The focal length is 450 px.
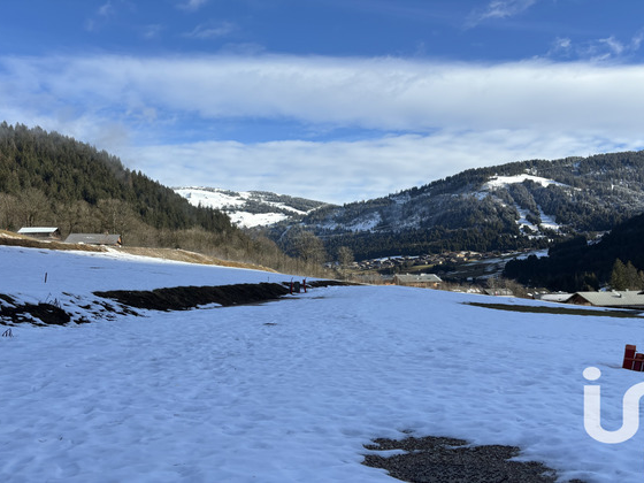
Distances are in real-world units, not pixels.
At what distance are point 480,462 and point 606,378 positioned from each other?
812cm

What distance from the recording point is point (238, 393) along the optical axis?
10.8 metres

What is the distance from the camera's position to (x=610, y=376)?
534 inches

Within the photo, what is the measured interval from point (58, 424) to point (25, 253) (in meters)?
43.5

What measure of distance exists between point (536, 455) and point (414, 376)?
226 inches

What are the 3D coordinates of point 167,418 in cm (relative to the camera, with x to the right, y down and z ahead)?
(-301, 343, 871)

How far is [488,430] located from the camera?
28.6 feet

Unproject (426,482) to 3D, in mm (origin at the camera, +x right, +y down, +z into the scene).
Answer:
(1472, 3428, 6534)

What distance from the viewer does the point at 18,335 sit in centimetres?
1674

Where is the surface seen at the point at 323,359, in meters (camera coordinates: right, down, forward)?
(0.04, 4.00, 15.44)

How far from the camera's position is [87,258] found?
172 feet

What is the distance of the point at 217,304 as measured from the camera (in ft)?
123

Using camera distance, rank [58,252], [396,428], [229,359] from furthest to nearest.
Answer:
[58,252], [229,359], [396,428]

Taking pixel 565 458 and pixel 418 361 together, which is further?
pixel 418 361

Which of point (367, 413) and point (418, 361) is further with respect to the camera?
point (418, 361)

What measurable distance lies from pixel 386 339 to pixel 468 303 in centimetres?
3411

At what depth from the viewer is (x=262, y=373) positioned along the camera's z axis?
13134mm

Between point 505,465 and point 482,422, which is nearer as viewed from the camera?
point 505,465

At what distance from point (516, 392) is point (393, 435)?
4596 mm

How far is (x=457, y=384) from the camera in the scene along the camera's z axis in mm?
12204

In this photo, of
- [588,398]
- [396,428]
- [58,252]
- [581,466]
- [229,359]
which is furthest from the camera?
[58,252]

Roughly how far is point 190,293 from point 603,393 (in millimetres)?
30825

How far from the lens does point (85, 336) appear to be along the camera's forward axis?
58.6 ft
